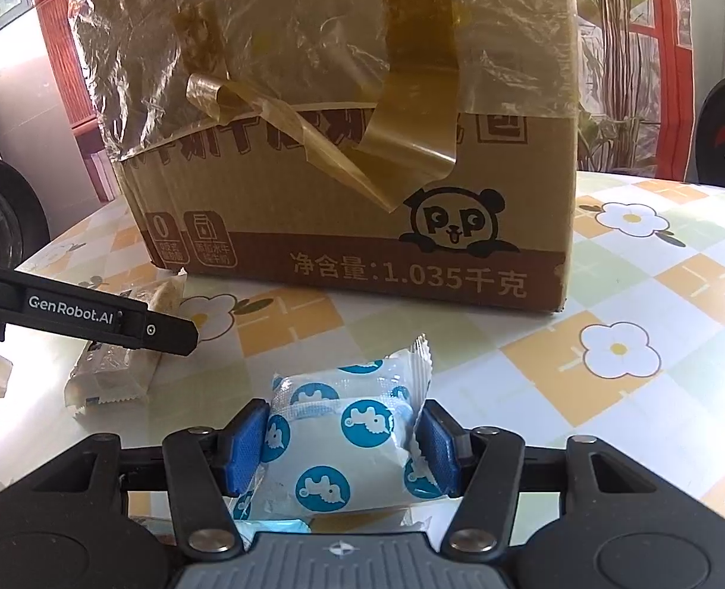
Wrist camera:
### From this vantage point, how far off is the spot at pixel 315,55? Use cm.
16.9 centimetres

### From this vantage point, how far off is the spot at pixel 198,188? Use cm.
24.8 centimetres

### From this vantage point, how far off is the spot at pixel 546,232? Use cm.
18.0 centimetres

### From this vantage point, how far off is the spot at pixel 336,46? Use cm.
16.3 centimetres

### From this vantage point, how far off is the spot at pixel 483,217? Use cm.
18.8 centimetres

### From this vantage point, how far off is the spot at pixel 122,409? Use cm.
20.1 centimetres

